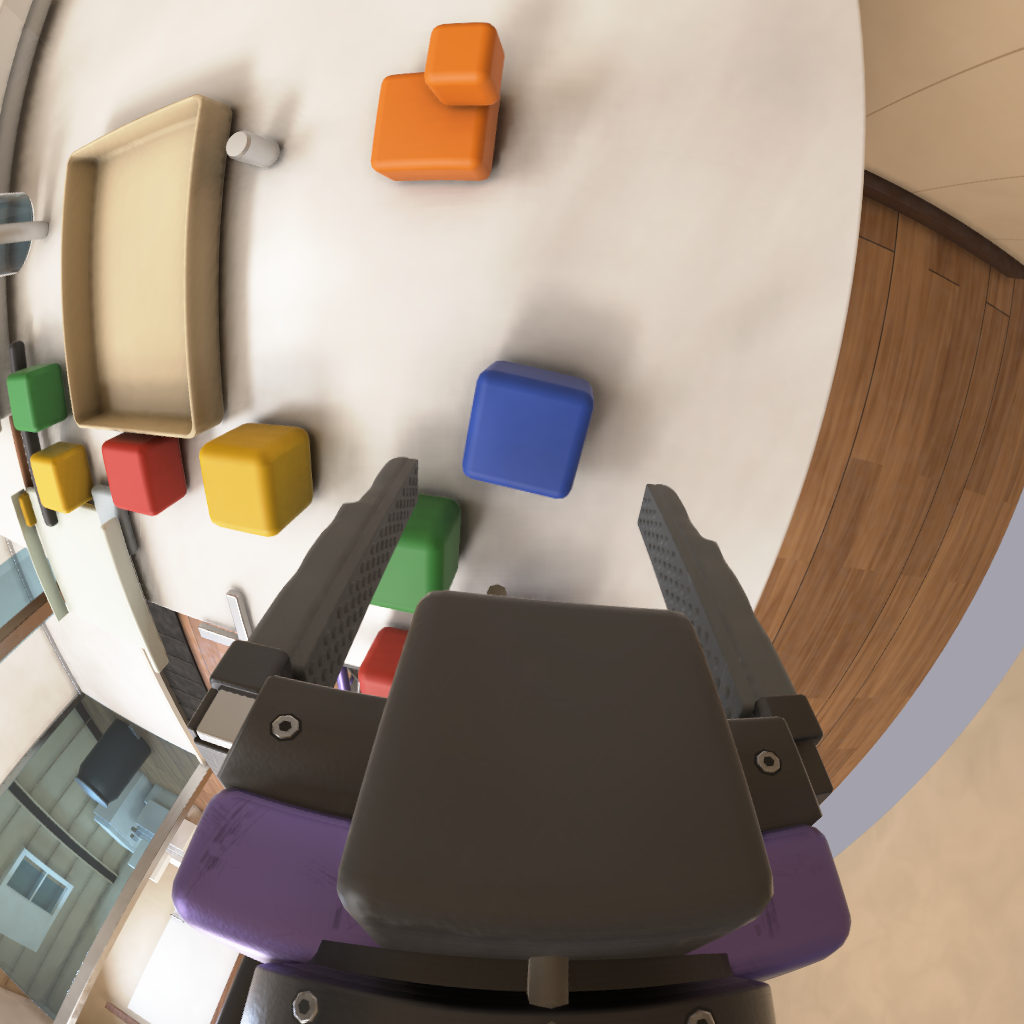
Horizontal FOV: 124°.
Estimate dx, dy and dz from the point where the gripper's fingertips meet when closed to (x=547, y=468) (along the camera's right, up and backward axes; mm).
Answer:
(8, 11, -30)

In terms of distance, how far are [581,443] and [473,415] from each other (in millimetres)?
47

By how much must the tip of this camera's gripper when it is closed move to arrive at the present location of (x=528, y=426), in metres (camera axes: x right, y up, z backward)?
(0.000, 0.028, -0.023)

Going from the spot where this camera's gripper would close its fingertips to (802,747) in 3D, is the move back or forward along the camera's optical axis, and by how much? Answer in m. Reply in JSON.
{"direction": "back", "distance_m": 0.101}

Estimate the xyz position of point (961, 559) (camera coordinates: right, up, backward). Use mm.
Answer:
(1549, -164, -1103)

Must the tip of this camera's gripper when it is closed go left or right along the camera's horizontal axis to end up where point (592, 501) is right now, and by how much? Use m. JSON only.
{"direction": "right", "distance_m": 0.035}

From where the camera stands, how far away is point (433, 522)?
22.3 centimetres

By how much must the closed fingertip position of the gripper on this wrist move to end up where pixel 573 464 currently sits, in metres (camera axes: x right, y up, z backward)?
(0.019, 0.013, -0.029)

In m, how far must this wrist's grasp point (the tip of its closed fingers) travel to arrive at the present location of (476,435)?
0.043

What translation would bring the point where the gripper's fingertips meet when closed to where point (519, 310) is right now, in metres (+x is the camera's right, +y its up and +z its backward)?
(-0.003, 0.087, -0.040)

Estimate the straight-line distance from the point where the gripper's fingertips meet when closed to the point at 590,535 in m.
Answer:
0.096

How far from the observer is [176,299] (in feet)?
0.712

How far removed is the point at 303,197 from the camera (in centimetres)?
19.0

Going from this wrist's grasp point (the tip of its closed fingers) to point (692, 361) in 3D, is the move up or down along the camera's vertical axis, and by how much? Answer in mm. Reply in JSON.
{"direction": "up", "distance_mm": 65}

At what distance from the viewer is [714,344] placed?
20.2 centimetres

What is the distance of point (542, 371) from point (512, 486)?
54 mm

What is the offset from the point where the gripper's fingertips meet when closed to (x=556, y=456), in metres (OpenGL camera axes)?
(0.012, 0.016, -0.027)

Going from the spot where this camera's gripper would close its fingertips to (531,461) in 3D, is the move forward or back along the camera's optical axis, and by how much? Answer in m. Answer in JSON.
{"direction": "forward", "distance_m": 0.030}

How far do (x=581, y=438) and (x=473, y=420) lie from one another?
0.149 feet

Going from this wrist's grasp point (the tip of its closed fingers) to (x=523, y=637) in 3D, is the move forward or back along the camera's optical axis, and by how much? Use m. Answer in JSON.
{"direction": "back", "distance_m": 0.123}
